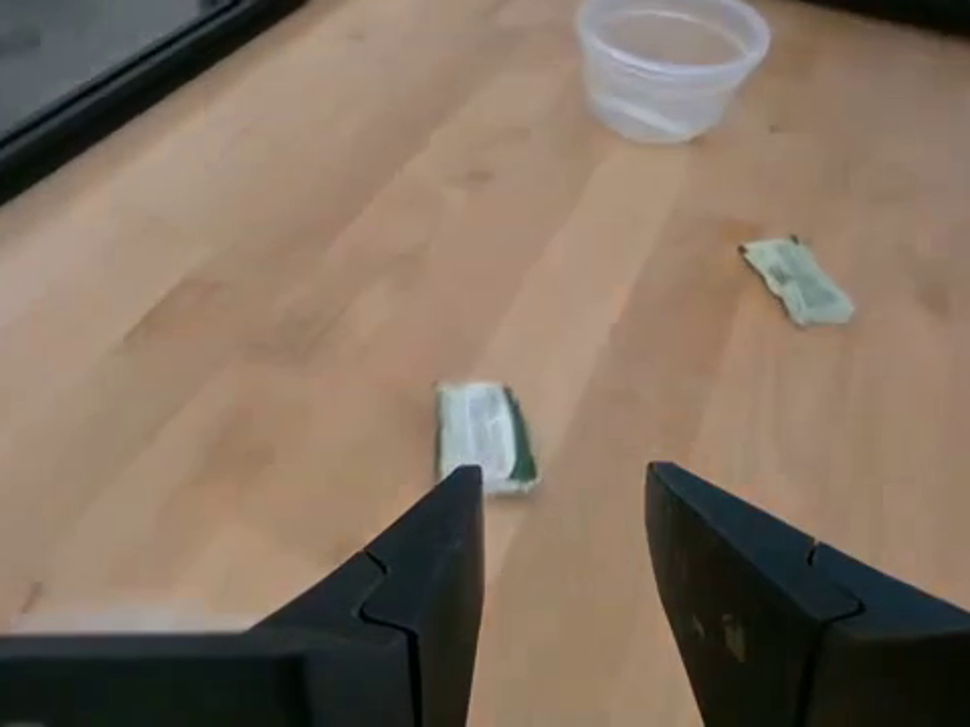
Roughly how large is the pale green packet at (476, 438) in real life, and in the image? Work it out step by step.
Physical size ~ 3.5 cm
Edges: (437, 438), (528, 438)
Apparent size = 528 - 437 = 91 px
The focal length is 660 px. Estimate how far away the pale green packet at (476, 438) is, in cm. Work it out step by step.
Depth = focal length * physical size / apparent size = 660 * 3.5 / 91 = 25.4 cm
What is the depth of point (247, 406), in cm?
26.0
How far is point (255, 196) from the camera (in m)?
0.338
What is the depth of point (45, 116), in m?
0.341
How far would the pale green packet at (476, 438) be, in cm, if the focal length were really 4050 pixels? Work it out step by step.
Depth = focal length * physical size / apparent size = 4050 * 3.5 / 91 = 155.8 cm
